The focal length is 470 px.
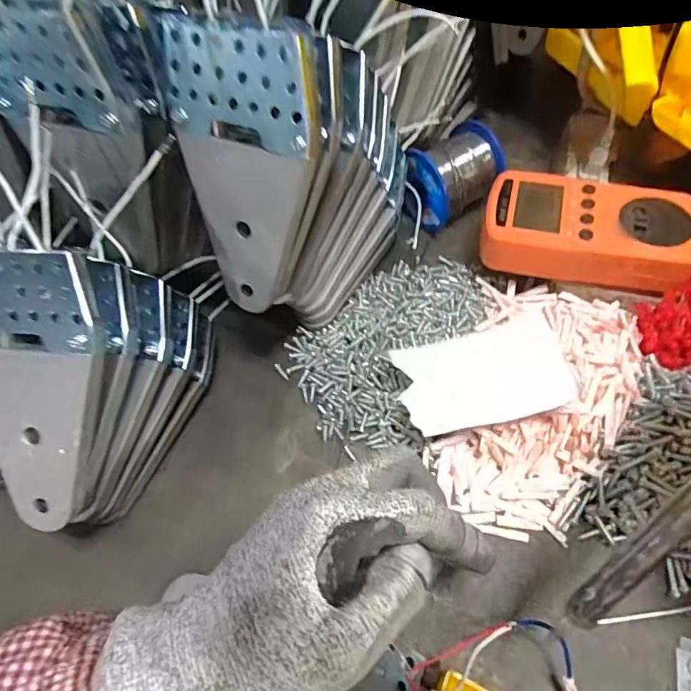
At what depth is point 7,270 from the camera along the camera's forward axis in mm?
201

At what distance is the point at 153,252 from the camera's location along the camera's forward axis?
0.266 meters

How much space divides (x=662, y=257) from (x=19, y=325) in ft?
1.136

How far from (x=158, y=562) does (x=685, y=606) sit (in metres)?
0.290

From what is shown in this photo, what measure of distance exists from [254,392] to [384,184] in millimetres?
164

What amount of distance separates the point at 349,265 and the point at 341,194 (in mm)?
67

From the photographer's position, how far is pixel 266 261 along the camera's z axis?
0.239 metres

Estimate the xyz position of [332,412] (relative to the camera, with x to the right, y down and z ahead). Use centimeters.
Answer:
(-0.9, 4.4, 30.7)

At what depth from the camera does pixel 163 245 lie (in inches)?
10.67

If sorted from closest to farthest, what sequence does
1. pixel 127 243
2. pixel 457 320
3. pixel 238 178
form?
pixel 238 178 < pixel 127 243 < pixel 457 320

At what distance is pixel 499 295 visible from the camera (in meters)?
0.329

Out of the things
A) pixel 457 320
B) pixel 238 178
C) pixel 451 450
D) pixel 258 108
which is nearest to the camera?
pixel 258 108

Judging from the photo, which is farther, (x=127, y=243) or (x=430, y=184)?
(x=430, y=184)

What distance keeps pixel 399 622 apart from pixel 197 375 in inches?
7.50

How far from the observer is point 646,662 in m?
0.237

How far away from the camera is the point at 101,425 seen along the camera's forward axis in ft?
0.774

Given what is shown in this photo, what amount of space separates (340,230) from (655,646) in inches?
11.07

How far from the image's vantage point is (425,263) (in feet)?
1.201

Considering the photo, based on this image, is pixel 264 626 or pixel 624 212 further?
pixel 624 212

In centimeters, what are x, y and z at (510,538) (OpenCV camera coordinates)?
(9.4, 11.0, 26.7)

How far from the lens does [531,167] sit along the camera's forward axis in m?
0.418

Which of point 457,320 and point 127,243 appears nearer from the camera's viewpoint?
point 127,243

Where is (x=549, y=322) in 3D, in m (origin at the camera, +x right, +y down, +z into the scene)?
(0.131, -0.015, 0.302)
